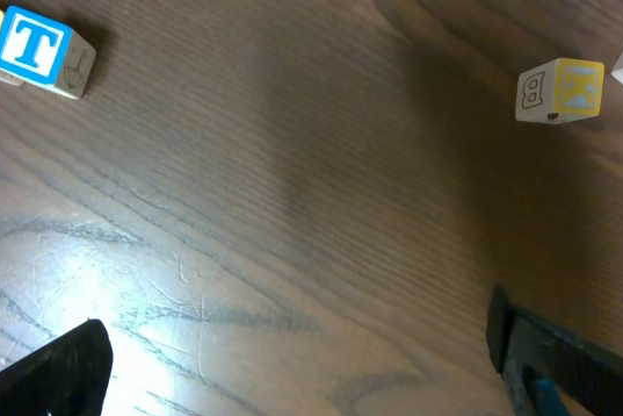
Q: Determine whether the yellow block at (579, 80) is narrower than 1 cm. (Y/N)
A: N.
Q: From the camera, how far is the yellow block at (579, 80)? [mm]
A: Somewhere near 212 mm.
